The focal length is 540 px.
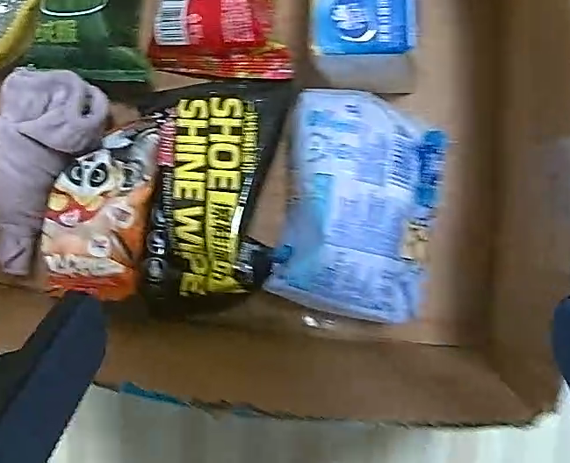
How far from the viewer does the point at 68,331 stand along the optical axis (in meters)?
0.10

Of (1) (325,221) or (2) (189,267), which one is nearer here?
(1) (325,221)

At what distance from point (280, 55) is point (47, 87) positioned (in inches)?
4.56

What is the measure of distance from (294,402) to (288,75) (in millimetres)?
160

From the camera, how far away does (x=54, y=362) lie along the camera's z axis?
94 mm

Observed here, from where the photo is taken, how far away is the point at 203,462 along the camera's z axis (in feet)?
0.95

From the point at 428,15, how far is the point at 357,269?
140 millimetres

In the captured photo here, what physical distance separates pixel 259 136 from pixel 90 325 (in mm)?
161

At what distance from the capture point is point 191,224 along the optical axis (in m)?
0.25

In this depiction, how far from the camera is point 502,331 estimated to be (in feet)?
0.71

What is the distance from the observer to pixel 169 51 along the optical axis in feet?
0.88

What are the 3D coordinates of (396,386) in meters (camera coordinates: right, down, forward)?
(0.039, 0.056, 0.186)

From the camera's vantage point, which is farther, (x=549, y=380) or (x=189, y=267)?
(x=189, y=267)

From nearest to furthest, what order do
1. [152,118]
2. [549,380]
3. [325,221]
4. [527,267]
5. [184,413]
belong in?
1. [549,380]
2. [527,267]
3. [325,221]
4. [152,118]
5. [184,413]

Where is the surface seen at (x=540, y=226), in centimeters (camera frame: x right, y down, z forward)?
(9.0, 0.1, 17.8)

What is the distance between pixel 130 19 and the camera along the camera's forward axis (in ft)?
0.86

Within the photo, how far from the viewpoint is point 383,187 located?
21.9cm

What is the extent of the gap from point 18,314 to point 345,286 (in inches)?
6.13

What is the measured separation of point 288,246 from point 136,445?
161 mm

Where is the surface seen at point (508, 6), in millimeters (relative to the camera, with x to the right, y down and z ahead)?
(104, -102, 221)

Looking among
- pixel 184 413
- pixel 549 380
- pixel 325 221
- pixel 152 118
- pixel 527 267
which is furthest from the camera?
pixel 184 413

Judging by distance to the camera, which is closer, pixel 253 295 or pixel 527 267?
pixel 527 267

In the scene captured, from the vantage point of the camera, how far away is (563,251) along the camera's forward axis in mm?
153
